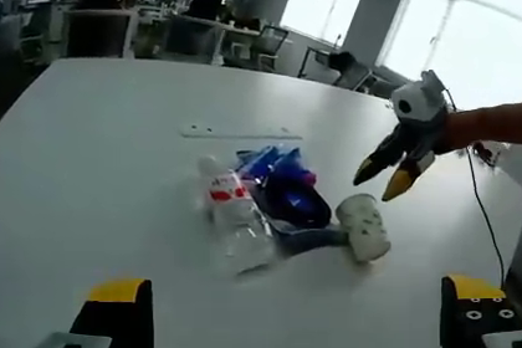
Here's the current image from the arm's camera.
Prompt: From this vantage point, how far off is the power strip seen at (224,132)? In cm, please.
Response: Roughly 54.0 centimeters

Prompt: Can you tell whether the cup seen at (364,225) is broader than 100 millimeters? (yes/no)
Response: No

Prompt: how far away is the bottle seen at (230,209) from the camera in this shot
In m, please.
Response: Roughly 0.290 meters

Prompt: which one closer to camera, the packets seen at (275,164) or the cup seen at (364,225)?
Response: The cup

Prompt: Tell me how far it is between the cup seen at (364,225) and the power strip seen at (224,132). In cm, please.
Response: Roughly 35.0 centimeters

